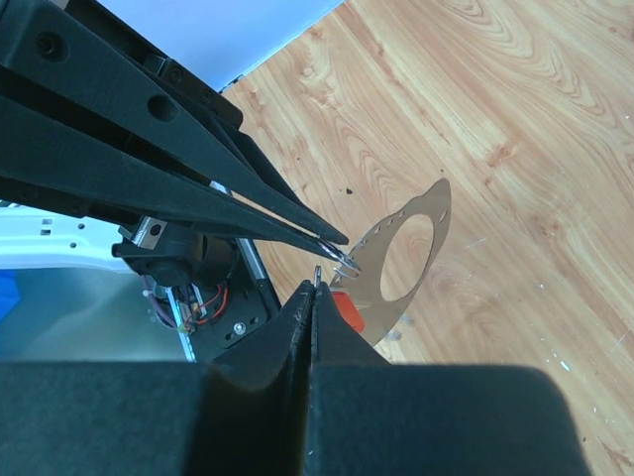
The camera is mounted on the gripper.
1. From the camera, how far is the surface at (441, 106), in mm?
Its depth is about 475 millimetres.
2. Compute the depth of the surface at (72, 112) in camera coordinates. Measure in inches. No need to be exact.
It's 5 inches away.
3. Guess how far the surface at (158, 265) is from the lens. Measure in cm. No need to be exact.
Roughly 40 centimetres.
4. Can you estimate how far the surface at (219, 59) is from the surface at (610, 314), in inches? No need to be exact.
Looks like 24 inches.
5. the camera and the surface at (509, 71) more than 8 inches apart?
yes
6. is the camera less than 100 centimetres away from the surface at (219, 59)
yes
